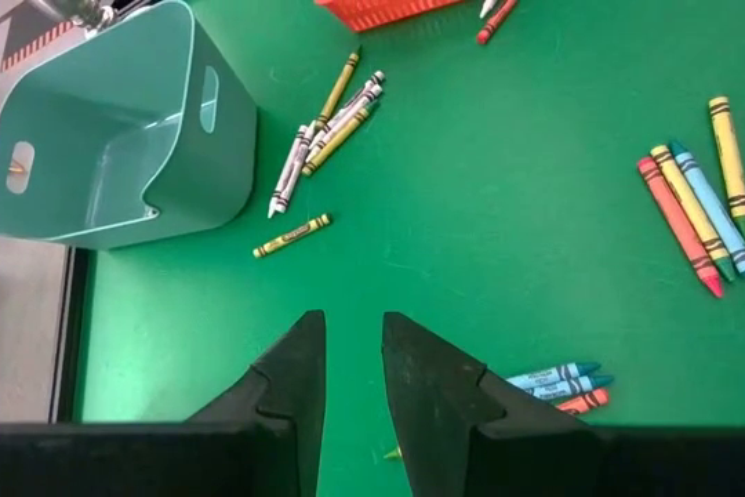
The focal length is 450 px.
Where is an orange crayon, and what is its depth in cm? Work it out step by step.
Position in the image: (676, 218)
Edges: (643, 159), (719, 295)
Apparent span = sqrt((719 - 643)**2 + (295 - 159)**2) = 156 px
Real span ~ 9.0 cm
Distance from the camera = focal length * real span / apparent span = 450 * 9.0 / 156 = 26.0 cm
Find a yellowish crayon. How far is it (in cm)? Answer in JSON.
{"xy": [320, 221], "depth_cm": 38.1}
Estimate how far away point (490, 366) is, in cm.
29.4
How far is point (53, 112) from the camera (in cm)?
50.8
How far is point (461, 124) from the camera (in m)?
0.352
